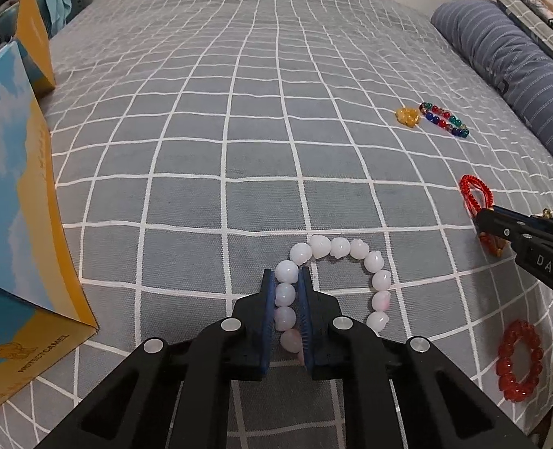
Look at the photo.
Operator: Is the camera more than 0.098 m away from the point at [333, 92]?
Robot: yes
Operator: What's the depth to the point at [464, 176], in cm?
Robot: Roughly 18.0 cm.
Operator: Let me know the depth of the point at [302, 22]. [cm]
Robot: The depth is 41.5 cm.
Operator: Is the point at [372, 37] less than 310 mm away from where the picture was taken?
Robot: no
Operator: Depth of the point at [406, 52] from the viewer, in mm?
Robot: Maybe 422 mm.
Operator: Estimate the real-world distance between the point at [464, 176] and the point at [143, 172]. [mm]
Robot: approx 266 mm
